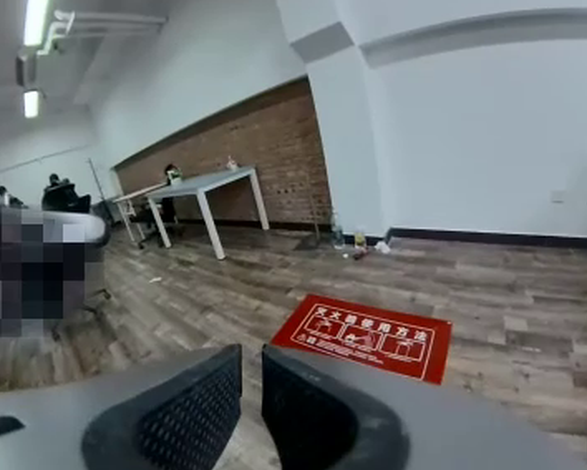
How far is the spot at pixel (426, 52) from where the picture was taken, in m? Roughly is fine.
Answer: That's 1.37 m.
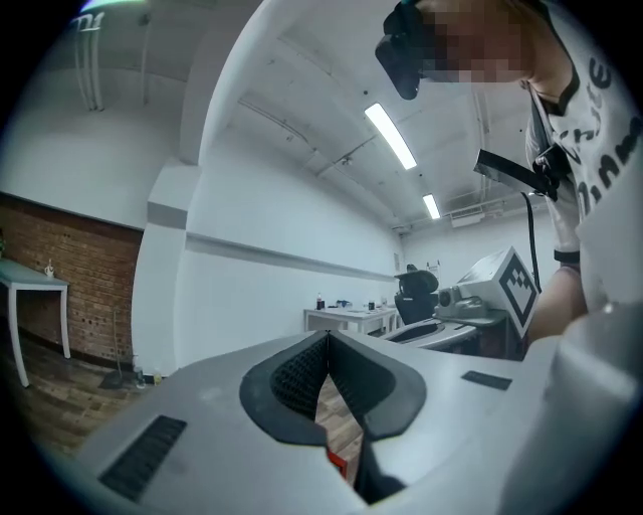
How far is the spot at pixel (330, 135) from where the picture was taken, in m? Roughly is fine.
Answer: That's 2.00 m.
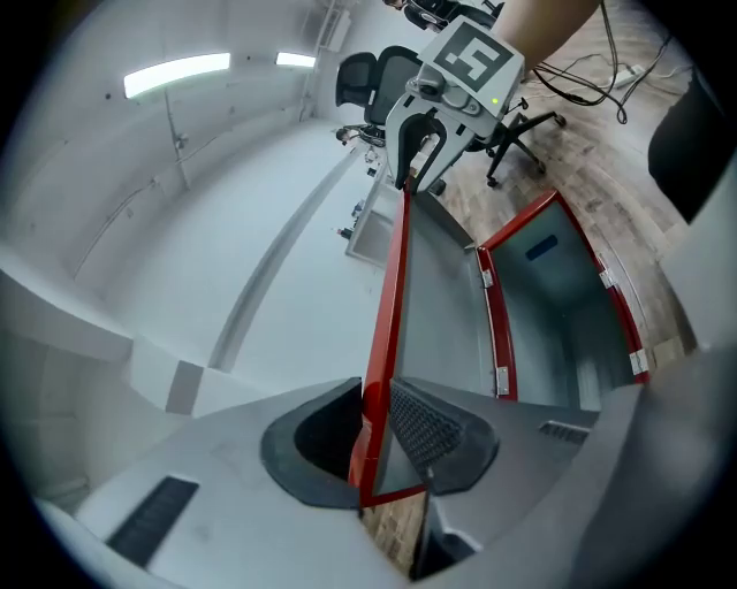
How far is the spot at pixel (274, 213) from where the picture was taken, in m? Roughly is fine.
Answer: That's 1.77 m.
